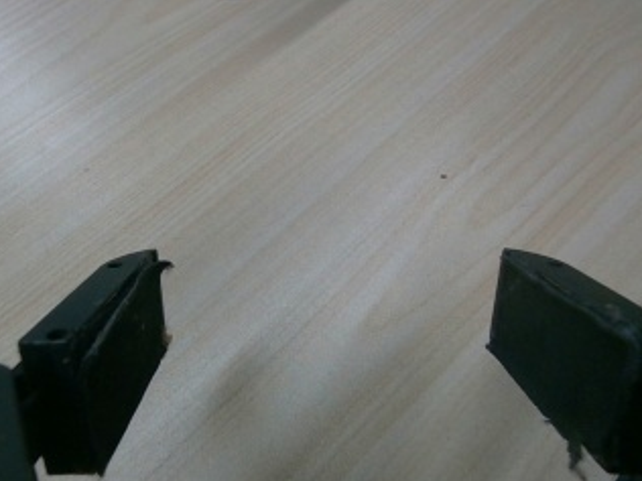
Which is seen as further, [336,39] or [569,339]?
[336,39]

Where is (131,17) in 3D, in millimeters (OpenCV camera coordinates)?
(-92, -108, 207)

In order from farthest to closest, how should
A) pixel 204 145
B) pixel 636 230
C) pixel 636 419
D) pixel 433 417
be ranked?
pixel 204 145 > pixel 636 230 > pixel 433 417 > pixel 636 419

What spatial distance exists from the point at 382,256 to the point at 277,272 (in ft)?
0.110

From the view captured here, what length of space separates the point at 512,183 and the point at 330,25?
0.106 m

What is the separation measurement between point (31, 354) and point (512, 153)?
0.151 metres

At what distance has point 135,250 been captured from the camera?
146 millimetres

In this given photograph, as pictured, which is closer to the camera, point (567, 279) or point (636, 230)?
point (567, 279)

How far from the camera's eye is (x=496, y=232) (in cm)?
14.2

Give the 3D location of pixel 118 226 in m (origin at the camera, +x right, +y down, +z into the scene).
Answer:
(-0.071, -0.005, 0.150)

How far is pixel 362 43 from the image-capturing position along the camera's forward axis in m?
0.187

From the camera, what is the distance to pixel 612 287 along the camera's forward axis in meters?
0.132

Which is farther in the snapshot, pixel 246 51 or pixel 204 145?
pixel 246 51

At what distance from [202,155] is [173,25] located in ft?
0.271

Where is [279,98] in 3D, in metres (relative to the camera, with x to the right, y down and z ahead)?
(-0.017, -0.057, 0.175)

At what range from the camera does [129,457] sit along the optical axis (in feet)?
0.376

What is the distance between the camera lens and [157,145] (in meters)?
0.167

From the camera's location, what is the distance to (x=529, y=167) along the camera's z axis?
0.503 feet

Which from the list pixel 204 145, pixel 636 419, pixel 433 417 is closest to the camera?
pixel 636 419

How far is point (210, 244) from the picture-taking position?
5.70 inches

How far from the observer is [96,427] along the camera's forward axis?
67 mm

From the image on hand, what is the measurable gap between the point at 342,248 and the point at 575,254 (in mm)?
70

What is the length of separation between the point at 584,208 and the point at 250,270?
0.108 m
